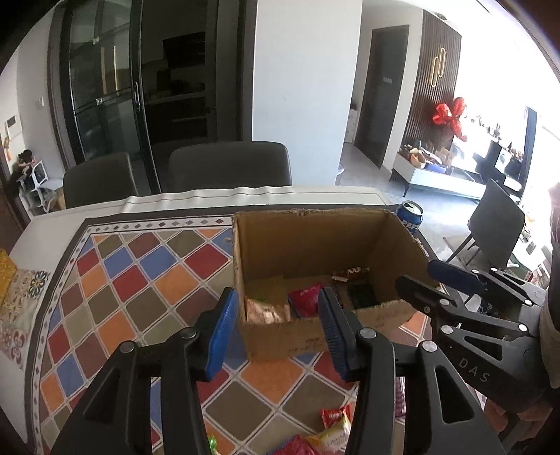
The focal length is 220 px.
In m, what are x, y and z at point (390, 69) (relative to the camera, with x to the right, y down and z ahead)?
(1.504, -2.254, 1.911)

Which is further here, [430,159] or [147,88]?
[147,88]

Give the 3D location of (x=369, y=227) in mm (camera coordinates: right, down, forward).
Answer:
(141, -17, 307)

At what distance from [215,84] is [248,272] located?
4.414 ft

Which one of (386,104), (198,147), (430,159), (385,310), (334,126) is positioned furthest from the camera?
(386,104)

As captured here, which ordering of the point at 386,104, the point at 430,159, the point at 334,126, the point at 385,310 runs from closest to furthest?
the point at 385,310 → the point at 334,126 → the point at 430,159 → the point at 386,104

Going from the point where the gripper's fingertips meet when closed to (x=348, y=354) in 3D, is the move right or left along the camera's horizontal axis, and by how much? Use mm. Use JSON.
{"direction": "right", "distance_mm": 27}

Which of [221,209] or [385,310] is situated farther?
[221,209]

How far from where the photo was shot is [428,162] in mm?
1773

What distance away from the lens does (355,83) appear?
8.811ft

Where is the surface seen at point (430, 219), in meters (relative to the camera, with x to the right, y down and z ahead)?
(1.592, -0.189, 1.823)

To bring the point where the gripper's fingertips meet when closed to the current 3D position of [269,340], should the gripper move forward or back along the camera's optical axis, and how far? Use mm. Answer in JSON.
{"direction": "forward", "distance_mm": 61}

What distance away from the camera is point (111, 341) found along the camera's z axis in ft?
0.82

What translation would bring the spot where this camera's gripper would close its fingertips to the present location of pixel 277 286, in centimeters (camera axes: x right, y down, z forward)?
(0.0, 4.6, 22.0)

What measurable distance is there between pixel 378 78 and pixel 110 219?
3.44m

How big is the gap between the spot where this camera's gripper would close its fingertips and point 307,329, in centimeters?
7.6

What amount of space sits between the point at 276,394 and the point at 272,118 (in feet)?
4.18

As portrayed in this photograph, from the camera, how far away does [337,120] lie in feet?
3.84

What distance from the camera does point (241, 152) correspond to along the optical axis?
58.4 centimetres

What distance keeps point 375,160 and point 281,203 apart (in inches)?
108.83

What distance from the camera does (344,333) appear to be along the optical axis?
0.08m

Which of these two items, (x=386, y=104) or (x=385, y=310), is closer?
(x=385, y=310)

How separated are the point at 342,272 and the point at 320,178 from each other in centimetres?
121.9

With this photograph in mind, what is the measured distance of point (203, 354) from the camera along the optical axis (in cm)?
7.0

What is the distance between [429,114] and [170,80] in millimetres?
3543

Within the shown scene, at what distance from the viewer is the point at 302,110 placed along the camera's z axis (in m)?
1.11

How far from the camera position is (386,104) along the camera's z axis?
2220 mm
